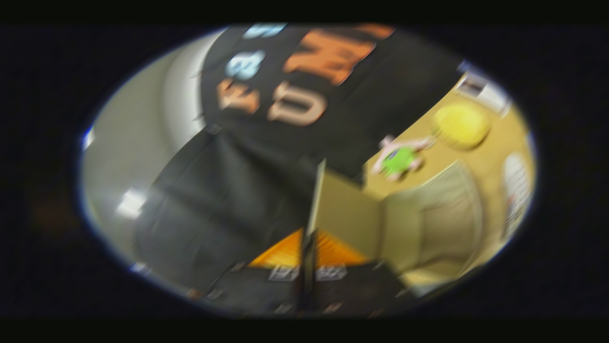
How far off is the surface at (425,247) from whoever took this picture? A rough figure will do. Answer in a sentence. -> The camera is 26cm from the surface at (425,247).
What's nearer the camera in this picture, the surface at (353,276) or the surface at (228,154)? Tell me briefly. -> Going with the surface at (353,276).
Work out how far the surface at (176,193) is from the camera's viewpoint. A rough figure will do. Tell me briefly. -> About 61cm.
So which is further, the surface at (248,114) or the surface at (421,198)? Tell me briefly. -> the surface at (248,114)
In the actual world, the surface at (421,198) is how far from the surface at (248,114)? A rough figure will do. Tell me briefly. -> approx 93cm
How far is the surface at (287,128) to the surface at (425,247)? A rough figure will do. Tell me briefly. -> ~89cm
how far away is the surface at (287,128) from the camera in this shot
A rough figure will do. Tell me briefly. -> Close to 85cm.
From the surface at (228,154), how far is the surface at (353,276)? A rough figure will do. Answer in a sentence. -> It comes to 100cm.
